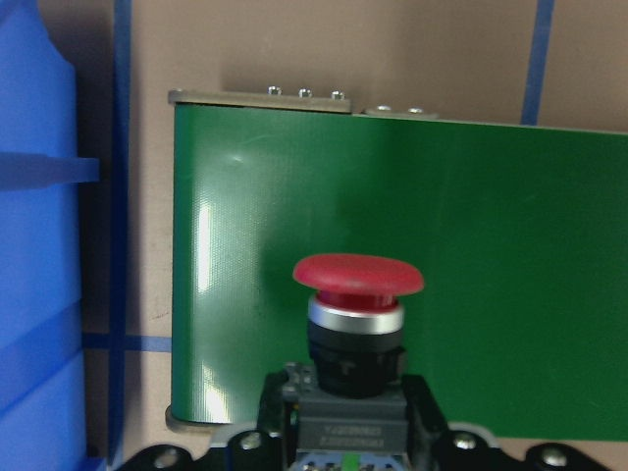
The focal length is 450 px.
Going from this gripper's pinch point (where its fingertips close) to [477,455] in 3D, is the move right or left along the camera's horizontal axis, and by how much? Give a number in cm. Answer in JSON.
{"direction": "right", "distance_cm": 2.5}

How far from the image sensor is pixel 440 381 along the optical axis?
223 millimetres

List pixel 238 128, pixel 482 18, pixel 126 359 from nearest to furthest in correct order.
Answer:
pixel 238 128, pixel 482 18, pixel 126 359

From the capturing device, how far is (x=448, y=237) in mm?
214

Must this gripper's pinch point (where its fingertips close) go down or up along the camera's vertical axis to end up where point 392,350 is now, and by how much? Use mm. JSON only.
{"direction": "up", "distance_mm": 22}

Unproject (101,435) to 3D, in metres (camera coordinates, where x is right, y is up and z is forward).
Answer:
(-0.140, -0.129, 0.295)

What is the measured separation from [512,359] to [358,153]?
0.126 meters

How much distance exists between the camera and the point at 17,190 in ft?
0.626

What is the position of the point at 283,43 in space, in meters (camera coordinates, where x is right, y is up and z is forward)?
(-0.019, 0.111, 0.260)

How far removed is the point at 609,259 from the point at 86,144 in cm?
28.7

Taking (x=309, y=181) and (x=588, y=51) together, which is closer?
(x=309, y=181)

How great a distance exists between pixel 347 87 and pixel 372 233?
0.100 metres

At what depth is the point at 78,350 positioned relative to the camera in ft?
0.911

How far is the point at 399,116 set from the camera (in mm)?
205

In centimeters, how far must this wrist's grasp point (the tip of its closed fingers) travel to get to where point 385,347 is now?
3.2

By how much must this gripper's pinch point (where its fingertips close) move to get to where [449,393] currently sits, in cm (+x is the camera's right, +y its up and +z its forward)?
(5.3, -2.0, 6.4)

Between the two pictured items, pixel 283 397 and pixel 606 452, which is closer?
pixel 283 397

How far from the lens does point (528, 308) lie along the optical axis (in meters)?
0.220

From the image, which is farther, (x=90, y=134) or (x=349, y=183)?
(x=90, y=134)

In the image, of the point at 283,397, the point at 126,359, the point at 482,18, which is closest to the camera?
the point at 283,397

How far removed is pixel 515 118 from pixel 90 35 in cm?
25.0

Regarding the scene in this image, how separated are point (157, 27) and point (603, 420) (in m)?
0.317

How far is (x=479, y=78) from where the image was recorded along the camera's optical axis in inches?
10.47

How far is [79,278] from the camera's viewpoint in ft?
0.898

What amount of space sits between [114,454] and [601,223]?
317 millimetres

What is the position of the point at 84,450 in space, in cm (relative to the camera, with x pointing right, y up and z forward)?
(-14.7, -13.5, 28.8)

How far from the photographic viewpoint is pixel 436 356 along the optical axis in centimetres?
22.2
